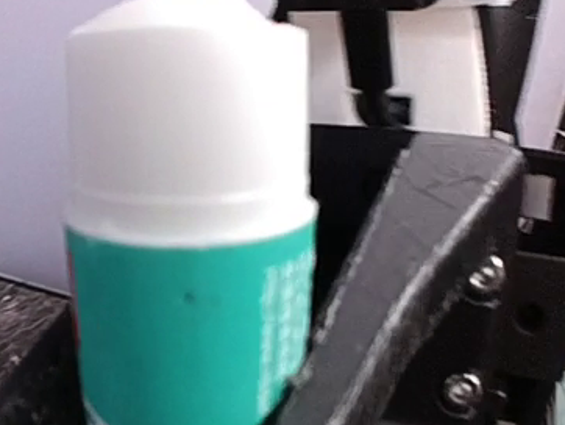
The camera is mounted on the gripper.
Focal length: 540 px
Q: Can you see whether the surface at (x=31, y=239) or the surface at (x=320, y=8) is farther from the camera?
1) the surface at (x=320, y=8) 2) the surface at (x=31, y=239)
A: 2)
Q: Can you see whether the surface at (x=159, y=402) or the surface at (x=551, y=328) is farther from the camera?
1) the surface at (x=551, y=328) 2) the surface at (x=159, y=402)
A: 1)
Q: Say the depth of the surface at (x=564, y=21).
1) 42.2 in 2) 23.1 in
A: 2)
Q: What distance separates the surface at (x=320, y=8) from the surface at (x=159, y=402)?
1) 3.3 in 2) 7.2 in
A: 1)
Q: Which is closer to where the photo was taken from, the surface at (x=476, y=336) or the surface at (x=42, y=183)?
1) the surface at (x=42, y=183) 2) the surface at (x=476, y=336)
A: 2)
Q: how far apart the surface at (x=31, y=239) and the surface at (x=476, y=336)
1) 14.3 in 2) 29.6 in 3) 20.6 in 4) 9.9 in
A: 2)
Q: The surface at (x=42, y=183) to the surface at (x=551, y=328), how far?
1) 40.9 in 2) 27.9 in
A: 2)
